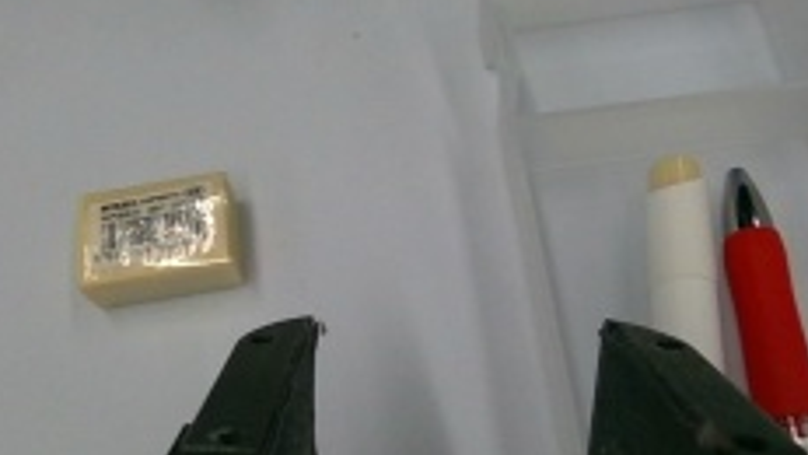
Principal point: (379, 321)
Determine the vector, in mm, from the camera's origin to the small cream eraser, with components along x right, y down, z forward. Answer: (-46, -18, 159)
